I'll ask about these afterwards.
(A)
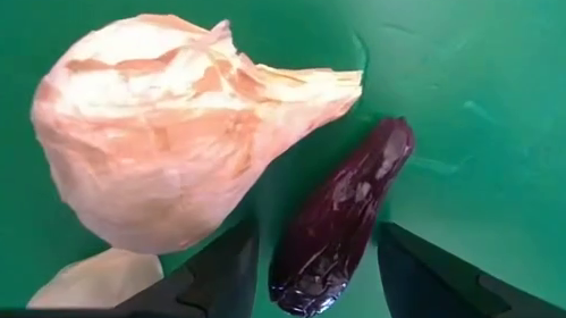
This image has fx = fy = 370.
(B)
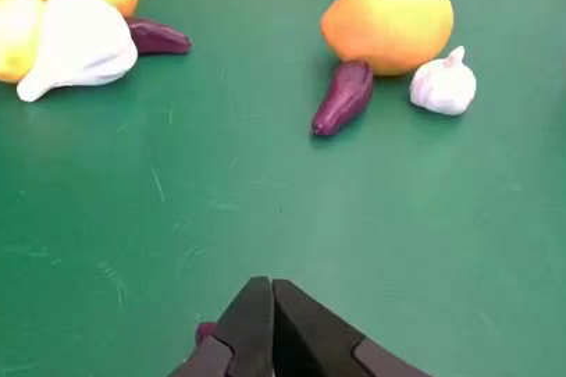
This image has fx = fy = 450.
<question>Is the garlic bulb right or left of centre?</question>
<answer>right</answer>
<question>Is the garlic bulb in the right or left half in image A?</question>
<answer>left</answer>
